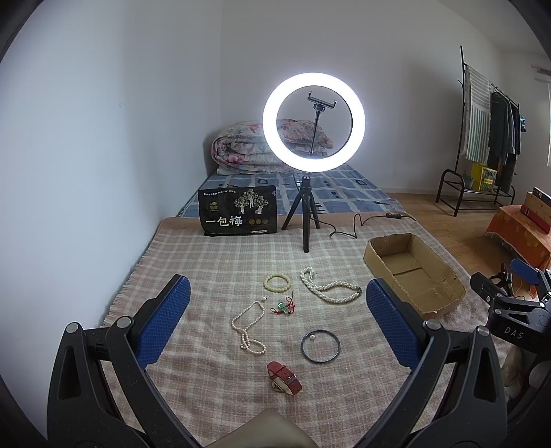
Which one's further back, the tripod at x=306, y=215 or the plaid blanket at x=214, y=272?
The tripod
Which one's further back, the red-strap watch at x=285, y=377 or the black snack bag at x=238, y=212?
The black snack bag
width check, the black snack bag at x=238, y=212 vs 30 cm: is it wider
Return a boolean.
False
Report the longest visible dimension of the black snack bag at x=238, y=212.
23.4 cm
